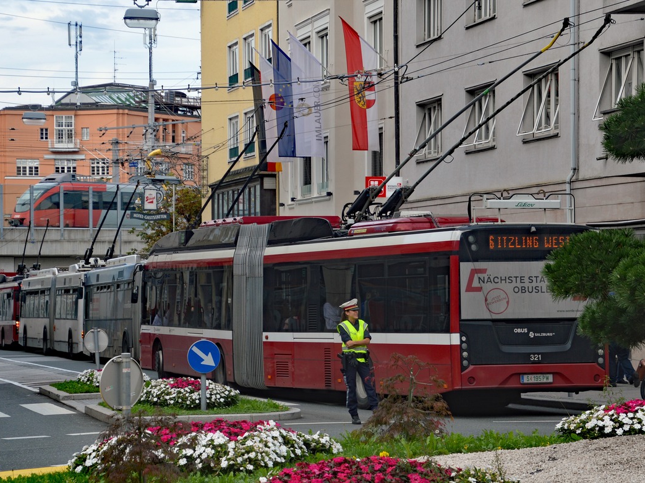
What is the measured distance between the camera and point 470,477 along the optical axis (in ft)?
25.4

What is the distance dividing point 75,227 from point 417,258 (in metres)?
54.1

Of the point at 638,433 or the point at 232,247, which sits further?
the point at 232,247

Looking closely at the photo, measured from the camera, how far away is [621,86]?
2375cm

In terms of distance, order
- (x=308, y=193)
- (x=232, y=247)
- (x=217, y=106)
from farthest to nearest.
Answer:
1. (x=217, y=106)
2. (x=308, y=193)
3. (x=232, y=247)

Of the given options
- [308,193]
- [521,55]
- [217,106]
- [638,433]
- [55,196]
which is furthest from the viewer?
[55,196]

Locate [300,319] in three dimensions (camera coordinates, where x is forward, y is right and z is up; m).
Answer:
(19.65, -0.36, -1.30)

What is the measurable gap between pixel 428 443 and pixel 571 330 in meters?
6.88

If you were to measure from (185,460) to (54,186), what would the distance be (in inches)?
2409

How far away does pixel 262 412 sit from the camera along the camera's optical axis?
16.9 meters

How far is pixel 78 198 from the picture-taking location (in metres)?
69.4

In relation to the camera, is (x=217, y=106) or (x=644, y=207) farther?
(x=217, y=106)

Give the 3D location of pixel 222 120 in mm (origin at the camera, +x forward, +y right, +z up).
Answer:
(48882, -4123, 5002)

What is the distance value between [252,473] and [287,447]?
65 centimetres

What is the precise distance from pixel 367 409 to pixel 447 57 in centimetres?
1430

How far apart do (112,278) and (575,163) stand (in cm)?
1533

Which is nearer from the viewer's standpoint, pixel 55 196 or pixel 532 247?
pixel 532 247

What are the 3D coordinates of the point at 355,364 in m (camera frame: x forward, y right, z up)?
(15.48, 0.43, -1.61)

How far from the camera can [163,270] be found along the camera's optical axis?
84.3 feet

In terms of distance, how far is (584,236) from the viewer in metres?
9.10

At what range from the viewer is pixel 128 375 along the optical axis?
1152cm

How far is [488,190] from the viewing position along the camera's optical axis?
93.9 ft

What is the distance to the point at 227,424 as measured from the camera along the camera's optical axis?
10897 millimetres
